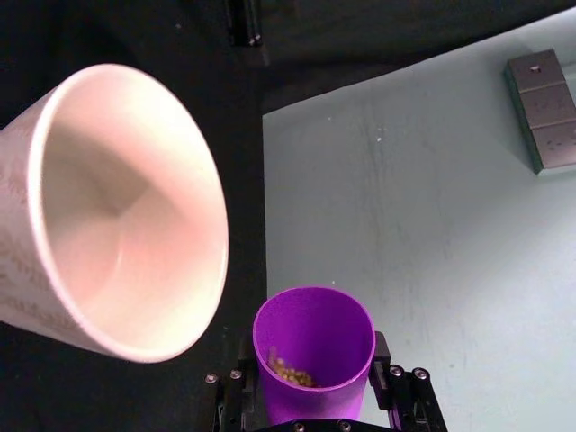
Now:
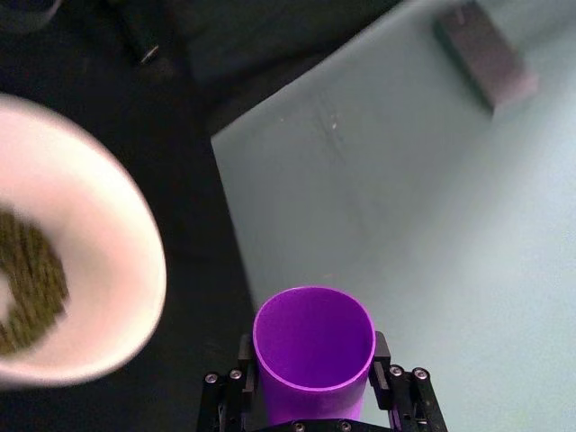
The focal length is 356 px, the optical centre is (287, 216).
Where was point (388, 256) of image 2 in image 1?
[398, 279]
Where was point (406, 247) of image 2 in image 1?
[418, 275]
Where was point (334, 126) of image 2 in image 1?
[378, 139]
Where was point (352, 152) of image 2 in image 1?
[390, 169]
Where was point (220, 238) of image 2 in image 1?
[255, 223]
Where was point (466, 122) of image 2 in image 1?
[510, 171]
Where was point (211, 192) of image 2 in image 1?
[257, 176]
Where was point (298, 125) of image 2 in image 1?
[344, 128]
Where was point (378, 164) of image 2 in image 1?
[413, 187]
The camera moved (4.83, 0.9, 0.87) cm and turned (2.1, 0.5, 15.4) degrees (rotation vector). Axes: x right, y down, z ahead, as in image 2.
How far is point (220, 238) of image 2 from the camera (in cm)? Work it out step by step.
In image 1: (255, 223)
Lens distortion: small
With the camera's turn undone = (255, 223) rotated by (-2.1, -0.5, -15.4) degrees = (257, 245)
Parallax in x = 257 − 220 = 37 px
Pixels from centre = 257 − 287 = -30 px
Depth = (focal length × move right − pixels from centre × move ahead) ÷ parallax = (356 × 4.83 − (-30) × 0.87) ÷ 37 = (1719.48 − (-26.1)) ÷ 37 = 1745.58 ÷ 37 = 47.2 cm
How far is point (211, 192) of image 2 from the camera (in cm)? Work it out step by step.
In image 1: (257, 176)
Lens distortion: small
With the camera's turn undone = (257, 176) rotated by (-2.1, -0.5, -15.4) degrees = (246, 199)
Parallax in x = 246 − 211 = 35 px
Pixels from centre = 246 − 287 = -41 px
Depth = (focal length × move right − pixels from centre × move ahead) ÷ parallax = (356 × 4.83 − (-41) × 0.87) ÷ 35 = (1719.48 − (-35.67)) ÷ 35 = 1755.15 ÷ 35 = 50.1 cm
